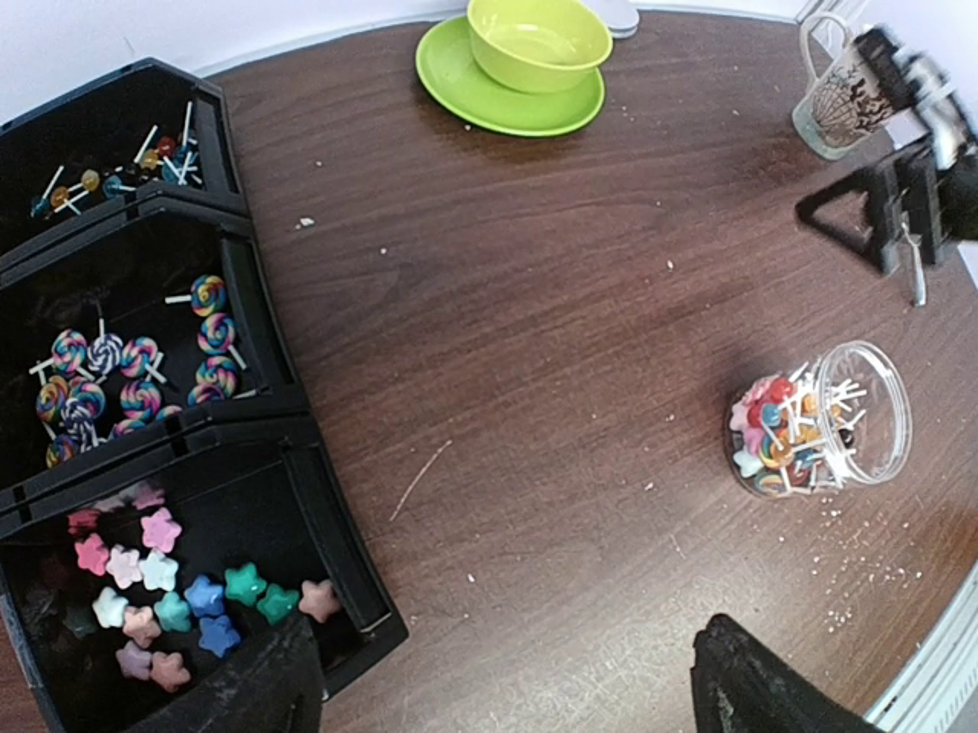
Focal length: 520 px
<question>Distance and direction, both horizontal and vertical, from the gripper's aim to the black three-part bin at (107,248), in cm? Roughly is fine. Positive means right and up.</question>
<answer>-21, 7</answer>
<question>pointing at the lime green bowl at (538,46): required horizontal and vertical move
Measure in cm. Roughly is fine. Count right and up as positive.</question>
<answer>2, 19</answer>
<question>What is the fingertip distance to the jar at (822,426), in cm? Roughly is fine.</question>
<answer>24</answer>
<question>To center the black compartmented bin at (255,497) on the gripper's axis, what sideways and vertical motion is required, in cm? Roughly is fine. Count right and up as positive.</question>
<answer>-13, -7</answer>
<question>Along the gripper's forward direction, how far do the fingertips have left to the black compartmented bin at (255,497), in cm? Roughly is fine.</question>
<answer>14</answer>
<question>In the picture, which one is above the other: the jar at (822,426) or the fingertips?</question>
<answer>the jar at (822,426)</answer>
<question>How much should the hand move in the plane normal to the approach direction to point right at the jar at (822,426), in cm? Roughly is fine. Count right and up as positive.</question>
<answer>17, -4</answer>
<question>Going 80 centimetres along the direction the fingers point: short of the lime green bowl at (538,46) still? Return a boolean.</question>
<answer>false</answer>
